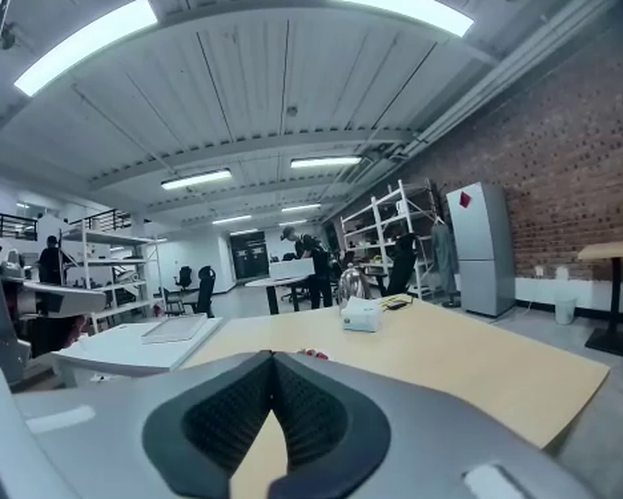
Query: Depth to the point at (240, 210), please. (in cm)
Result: 482.7 centimeters
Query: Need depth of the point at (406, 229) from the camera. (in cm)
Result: 392.3 centimeters
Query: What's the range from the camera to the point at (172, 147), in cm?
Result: 228.4 centimeters
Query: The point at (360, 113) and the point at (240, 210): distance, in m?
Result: 3.491 meters
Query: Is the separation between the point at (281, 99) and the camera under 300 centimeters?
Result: yes
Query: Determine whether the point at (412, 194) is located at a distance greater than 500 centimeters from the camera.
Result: no
